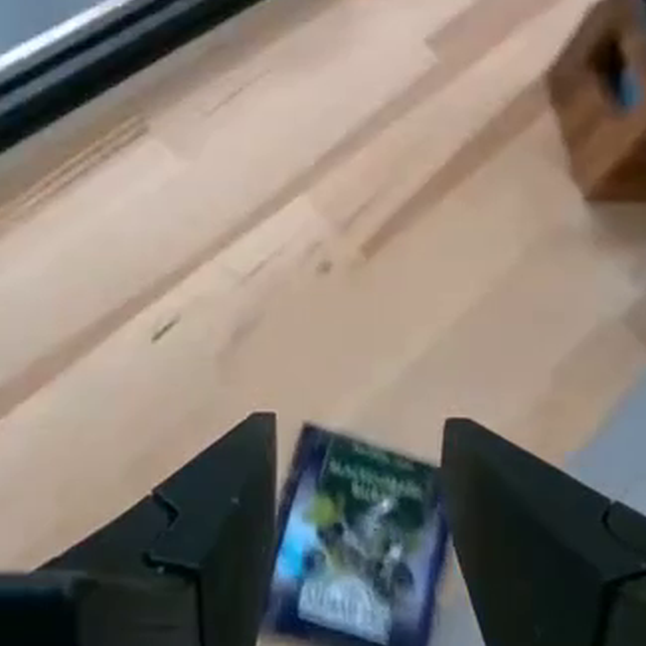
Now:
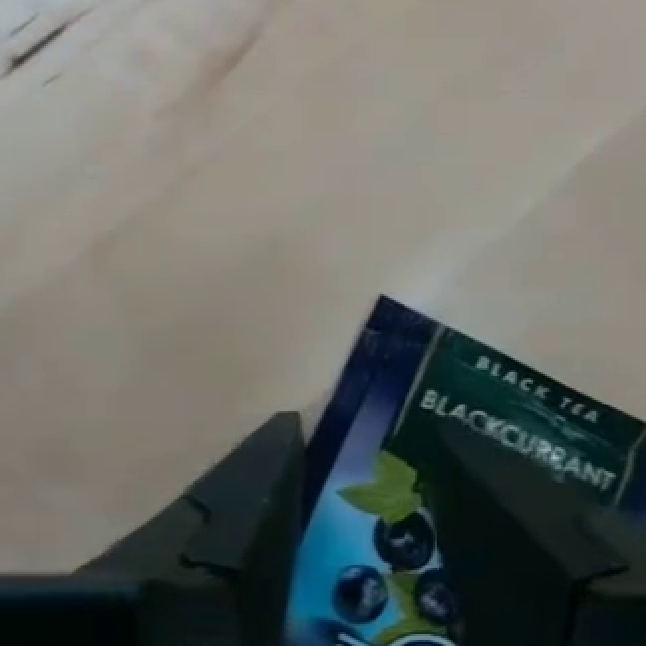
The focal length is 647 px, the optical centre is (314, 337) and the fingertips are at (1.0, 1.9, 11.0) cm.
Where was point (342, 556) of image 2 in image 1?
[302, 546]
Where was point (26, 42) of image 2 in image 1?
[162, 327]
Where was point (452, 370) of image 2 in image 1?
[341, 451]
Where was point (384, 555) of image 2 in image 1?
[323, 543]
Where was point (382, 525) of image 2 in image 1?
[321, 530]
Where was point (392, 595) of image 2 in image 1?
[329, 560]
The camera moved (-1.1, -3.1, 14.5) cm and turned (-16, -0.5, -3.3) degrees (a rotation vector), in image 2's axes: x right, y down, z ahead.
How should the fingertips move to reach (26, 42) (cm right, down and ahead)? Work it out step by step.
Same point in image 1: (162, 327)
Lens distortion: small
Corrected for the turn = (162, 327) rotated by (16, 0.5, 3.3) degrees = (167, 132)
Disparity in x = 167 - 26 = 141 px
Pixels from centre = 167 - 314 = -147 px
Depth = (focal length · move right - pixels from centre · move ahead) / disparity = (647 · (-1.1) - (-147) · 14.5) / 141 = (-711.7 - (-2131.5)) / 141 = 1419.8 / 141 = 10.1 cm
Right of the camera = (x - centre x) · depth / focal length = (26 - 314) · 10.1 / 647 = -4.5 cm
Down from the camera = (y - centre y) · depth / focal length = (42 - 337) · 10.1 / 647 = -4.6 cm
From the fingertips = (right, down, depth) - fingertips = (-4.5, -4.6, 10.1) - (1.0, 1.9, 11.0) = (-5.5, -6.5, -0.9) cm
Would closing now pinch that exact spot? no
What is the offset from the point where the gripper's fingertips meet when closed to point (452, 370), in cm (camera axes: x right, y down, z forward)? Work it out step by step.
Same point in image 1: (341, 451)
Lens distortion: small
Corrected for the turn = (341, 451) rotated by (16, 0.5, 3.3) degrees = (345, 271)
Disparity in x = 345 - 452 = -107 px
Pixels from centre = 345 - 314 = 31 px
Depth = (focal length · move right - pixels from centre · move ahead) / disparity = (647 · (-1.1) - 31 · 14.5) / (-107) = (-711.7 - 449.5) / (-107) = -1161.2 / (-107) = 10.9 cm
Right of the camera = (x - centre x) · depth / focal length = (452 - 314) · 10.9 / 647 = 2.3 cm
Down from the camera = (y - centre y) · depth / focal length = (370 - 337) · 10.9 / 647 = 0.6 cm
From the fingertips = (right, down, depth) - fingertips = (2.3, 0.6, 10.9) - (1.0, 1.9, 11.0) = (1.3, -1.3, -0.1) cm
Would closing now pinch that exact spot? maybe
